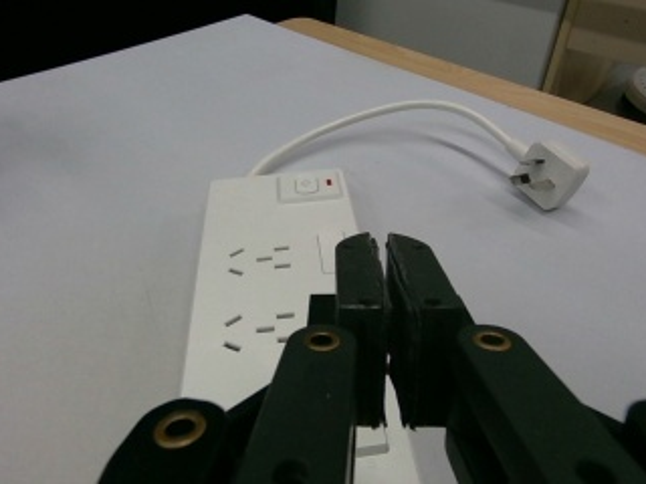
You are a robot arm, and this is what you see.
What's the minimum gripper opening that fits around the plug at pixel (550, 174)? -> Around 3.8 centimeters across.
Quick one: depth of the plug at pixel (550, 174)? -> 27.3 centimeters or so.
